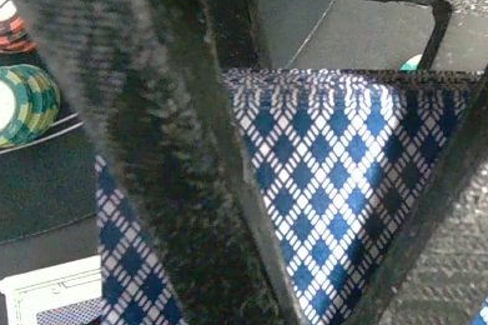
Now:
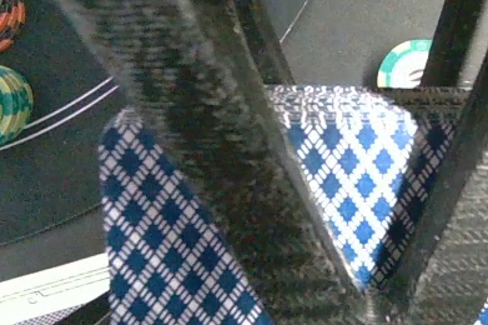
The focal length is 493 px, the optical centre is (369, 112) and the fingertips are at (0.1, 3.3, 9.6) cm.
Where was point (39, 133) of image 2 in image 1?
[64, 130]
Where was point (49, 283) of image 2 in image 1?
[72, 274]
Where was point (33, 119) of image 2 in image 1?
[59, 117]
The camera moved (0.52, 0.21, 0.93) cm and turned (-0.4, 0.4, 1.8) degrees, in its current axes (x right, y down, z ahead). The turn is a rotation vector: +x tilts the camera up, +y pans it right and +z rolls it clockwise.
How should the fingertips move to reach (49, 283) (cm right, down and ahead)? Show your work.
Same point in image 1: (72, 274)
Lens distortion: small
Corrected for the turn = (72, 274) rotated by (0.4, -0.4, -1.8) degrees = (73, 280)
Shift in x = 73 − 49 = 24 px
Pixels from centre = 73 − 369 = -296 px
Depth = (focal length × move right − pixels from centre × move ahead) ÷ shift = (493 × 0.52 − (-296) × 0.93) ÷ 24 = (256.36 − (-275.28)) ÷ 24 = 531.64 ÷ 24 = 22.2 cm
Right of the camera ≈ -14.7 cm
Down from the camera ≈ 7.8 cm
Offset = (right, down, depth) − fingertips = (-14.7, 7.8, 22.2) − (0.1, 3.3, 9.6) = (-14.8, 4.5, 12.6) cm
Would closing now pinch that exact spot? no
